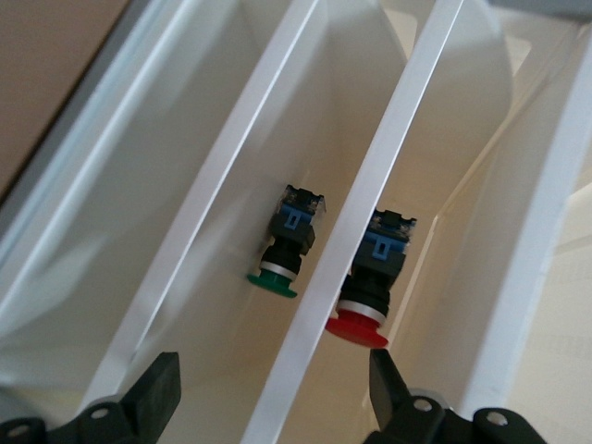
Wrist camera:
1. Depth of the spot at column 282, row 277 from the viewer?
260 mm.
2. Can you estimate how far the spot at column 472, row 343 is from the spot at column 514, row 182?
84 mm.
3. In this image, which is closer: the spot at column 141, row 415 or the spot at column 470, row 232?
The spot at column 141, row 415.
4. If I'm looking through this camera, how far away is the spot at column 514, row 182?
174 mm.
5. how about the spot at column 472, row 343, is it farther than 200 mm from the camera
No.
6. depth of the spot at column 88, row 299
201 mm.
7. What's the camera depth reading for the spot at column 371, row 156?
132 mm.
